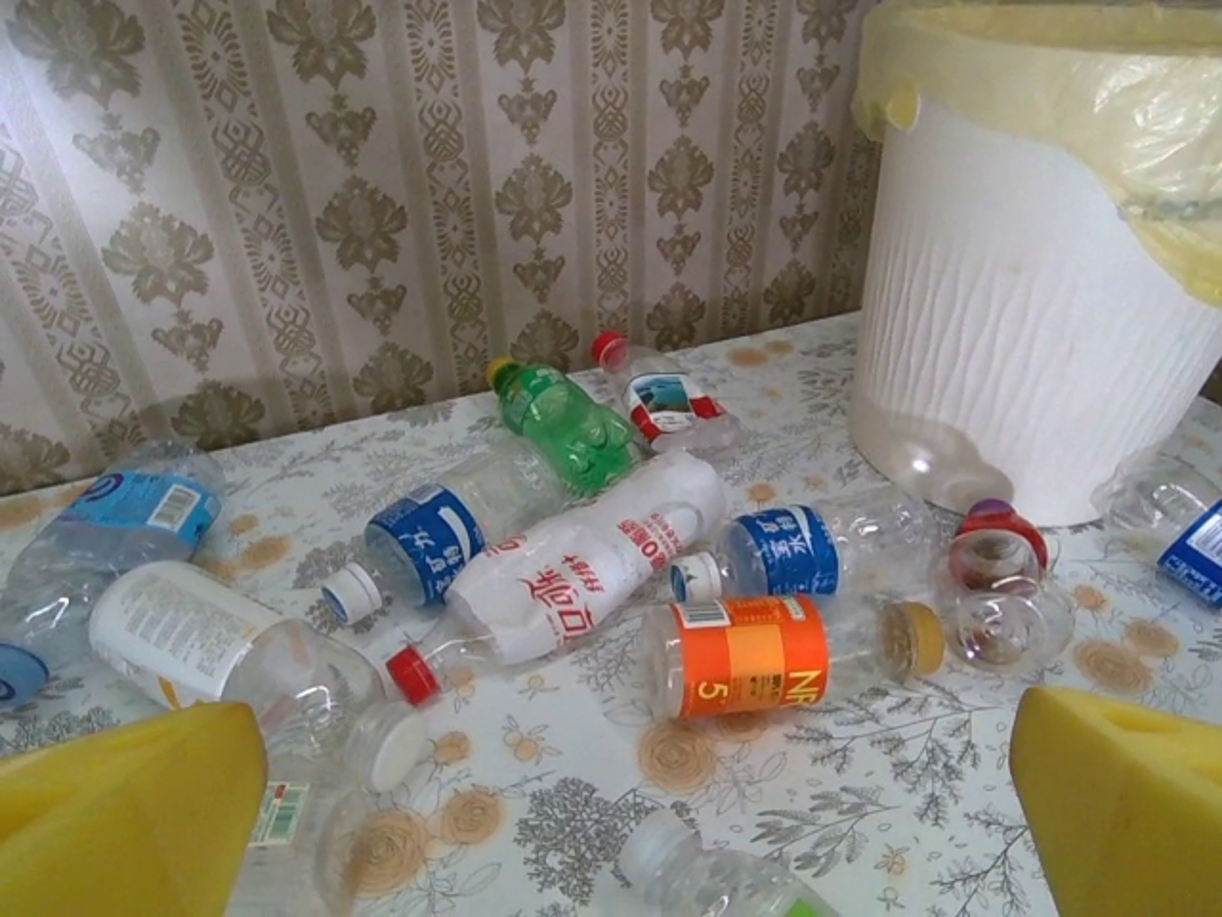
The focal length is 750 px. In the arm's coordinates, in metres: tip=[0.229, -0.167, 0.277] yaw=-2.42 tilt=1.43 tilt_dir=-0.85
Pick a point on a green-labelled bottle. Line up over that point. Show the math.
Green-labelled bottle: pixel (583, 438)
Spot straight below the gripper: below the image
Offset right in the image ≈ -0.028 m
Offset up in the image ≈ 0.390 m
Image right, in the arm's axes = (cos(yaw), sin(yaw)) = (cos(-2.42), sin(-2.42)) = (-0.751, -0.661)
Image up, in the arm's axes = (-sin(yaw), cos(yaw)) = (0.661, -0.751)
Move = offset right * image right + offset up * image up = -0.028 * (-0.751, -0.661) + 0.390 * (0.661, -0.751) = (0.279, -0.274) m
Goal = tip + move = (0.229, -0.167) + (0.279, -0.274) = (0.508, -0.441) m
Distance to move = sqrt(0.279^2 + (-0.274)^2) = 0.391 m
Lined up to begin with (within 0.02 m)? 0.391 >= 0.02, so no
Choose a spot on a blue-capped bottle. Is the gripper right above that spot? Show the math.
Blue-capped bottle: pixel (860, 543)
Spot straight below the gripper: below the image
Offset right in the image ≈ 0.143 m
Offset up in the image ≈ 0.285 m
Image right, in the arm's axes = (cos(yaw), sin(yaw)) = (cos(-2.42), sin(-2.42)) = (-0.751, -0.661)
Image up, in the arm's axes = (-sin(yaw), cos(yaw)) = (0.661, -0.751)
Move = offset right * image right + offset up * image up = 0.143 * (-0.751, -0.661) + 0.285 * (0.661, -0.751) = (0.081, -0.309) m
Goal = tip + move = (0.229, -0.167) + (0.081, -0.309) = (0.310, -0.476) m
Distance to move = sqrt(0.081^2 + (-0.309)^2) = 0.319 m
Lined up (within 0.02 m)? 0.319 >= 0.02, so no
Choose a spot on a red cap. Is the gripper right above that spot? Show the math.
Red cap: pixel (409, 669)
Spot straight below the gripper: below the image
Offset right in the image ≈ -0.114 m
Offset up in the image ≈ 0.205 m
Image right, in the arm's axes = (cos(yaw), sin(yaw)) = (cos(-2.42), sin(-2.42)) = (-0.751, -0.661)
Image up, in the arm's axes = (-sin(yaw), cos(yaw)) = (0.661, -0.751)
Move = offset right * image right + offset up * image up = -0.114 * (-0.751, -0.661) + 0.205 * (0.661, -0.751) = (0.221, -0.079) m
Goal = tip + move = (0.229, -0.167) + (0.221, -0.079) = (0.450, -0.246) m
Distance to move = sqrt(0.221^2 + (-0.079)^2) = 0.235 m
Lined up (within 0.02 m)? 0.235 >= 0.02, so no
